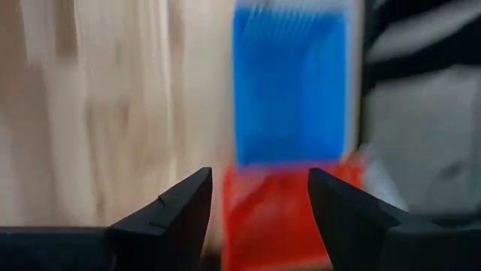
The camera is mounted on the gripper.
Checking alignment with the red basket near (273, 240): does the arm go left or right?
Right
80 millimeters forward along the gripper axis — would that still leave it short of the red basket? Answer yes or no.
Yes
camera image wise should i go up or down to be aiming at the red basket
Down
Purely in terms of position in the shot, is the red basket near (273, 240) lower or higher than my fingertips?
Lower
